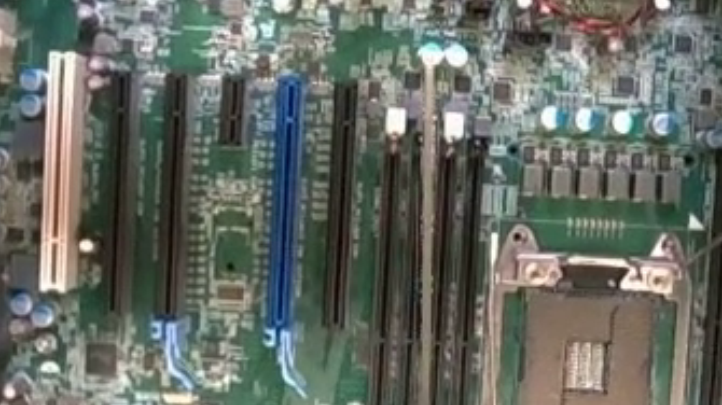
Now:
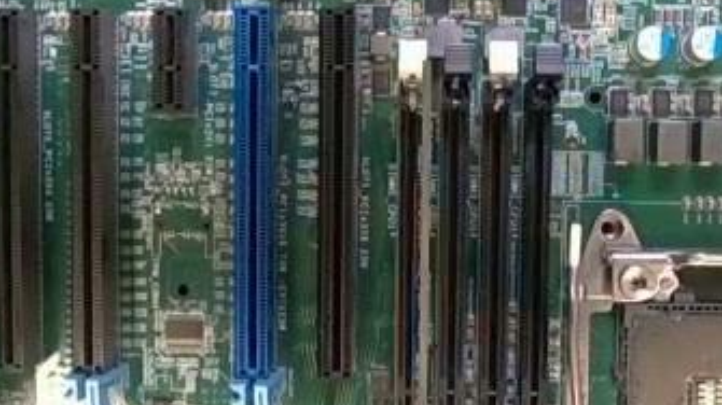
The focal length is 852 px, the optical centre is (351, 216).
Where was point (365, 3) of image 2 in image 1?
[364, 79]
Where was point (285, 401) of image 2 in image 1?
[298, 344]
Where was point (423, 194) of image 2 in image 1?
[397, 209]
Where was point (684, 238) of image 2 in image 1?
[566, 245]
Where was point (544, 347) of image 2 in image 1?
[472, 314]
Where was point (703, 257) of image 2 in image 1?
[578, 258]
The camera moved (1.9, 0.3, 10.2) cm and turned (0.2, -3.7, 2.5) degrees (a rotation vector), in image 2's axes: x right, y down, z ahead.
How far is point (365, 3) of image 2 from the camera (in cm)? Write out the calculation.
In image 1: (364, 79)
Lens distortion: small
Without the rotation = (364, 79) rotated by (-0.2, 3.7, -2.5) degrees = (413, 80)
Disparity in y = 80 - 3 = 77 px
Pixels from centre = 80 - 216 = -136 px
Depth = (focal length · move down - pixels from centre · move ahead) / disparity = (852 · 0.3 - (-136) · 10.2) / 77 = (255.6 - (-1387.2)) / 77 = 1642.8 / 77 = 21.3 cm
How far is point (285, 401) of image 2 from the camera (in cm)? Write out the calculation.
In image 1: (298, 344)
Lens distortion: small
Without the rotation = (298, 344) rotated by (-0.2, 3.7, -2.5) degrees = (359, 348)
Disparity in x = 359 - 285 = 74 px
Pixels from centre = 359 - 351 = 8 px
Depth = (focal length · move right - pixels from centre · move ahead) / disparity = (852 · 1.9 - 8 · 10.2) / 74 = (1618.8 - 81.6) / 74 = 1537.2 / 74 = 20.8 cm
